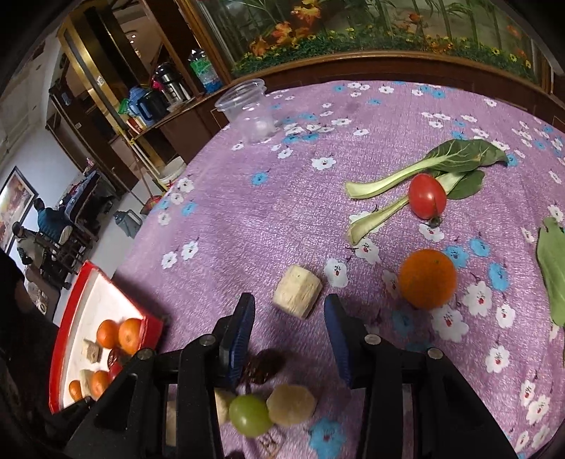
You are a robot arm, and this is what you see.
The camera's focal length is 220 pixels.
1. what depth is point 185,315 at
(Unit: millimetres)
That's 168 millimetres.
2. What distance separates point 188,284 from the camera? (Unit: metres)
Point 188,284 sits about 0.187 metres away.
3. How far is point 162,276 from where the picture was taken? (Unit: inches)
About 8.2 inches from the camera.
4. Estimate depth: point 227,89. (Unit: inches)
The depth is 38.4 inches.
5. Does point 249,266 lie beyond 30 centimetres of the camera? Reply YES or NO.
NO
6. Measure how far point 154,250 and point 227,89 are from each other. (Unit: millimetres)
They're about 1163 millimetres apart.
